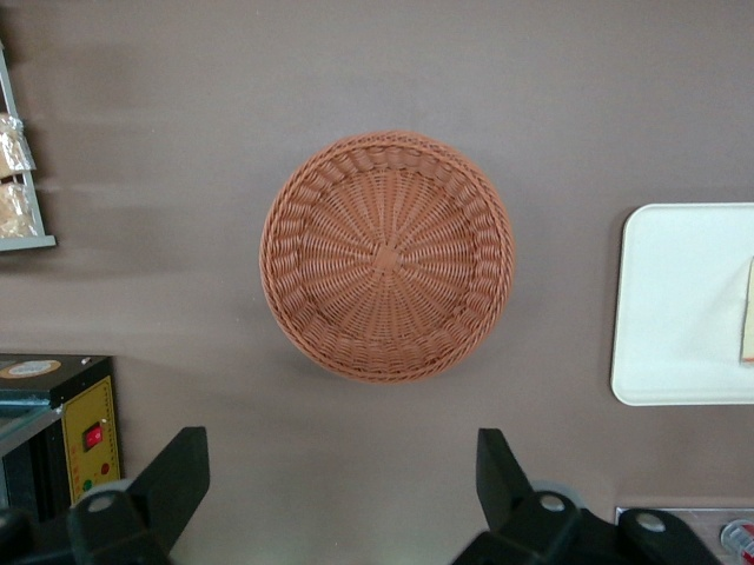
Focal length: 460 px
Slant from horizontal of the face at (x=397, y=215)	0 degrees
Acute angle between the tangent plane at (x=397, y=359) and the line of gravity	41 degrees
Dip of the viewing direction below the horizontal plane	80 degrees
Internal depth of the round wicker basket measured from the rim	1.8 inches
